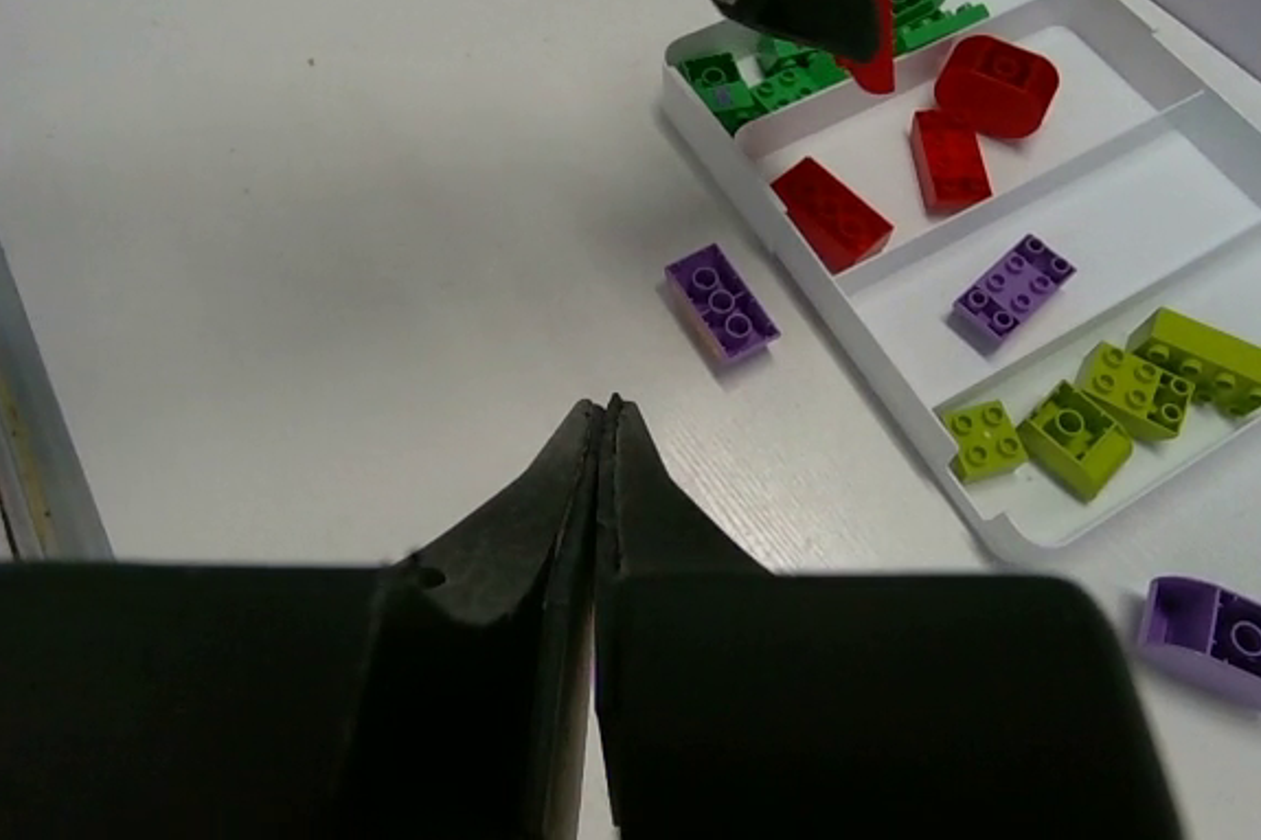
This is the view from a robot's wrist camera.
(1) width of the purple brick @ (1005, 297)?
A. 7.6 centimeters
B. 3.0 centimeters
C. 4.8 centimeters
D. 1.9 centimeters
Solution: B
(2) Find the true width of the red lego @ (834, 220).
A. 0.4 centimeters
B. 0.8 centimeters
C. 3.6 centimeters
D. 1.7 centimeters
Solution: C
(3) Find the distance between the red lego @ (834, 220) and the camera.
A. 14.7 centimeters
B. 21.5 centimeters
C. 31.4 centimeters
D. 45.9 centimeters
Solution: D
(4) Is the purple lego @ (1209, 637) nearer to the camera than the white tray, or the other way round?
A. the purple lego
B. the white tray
Solution: A
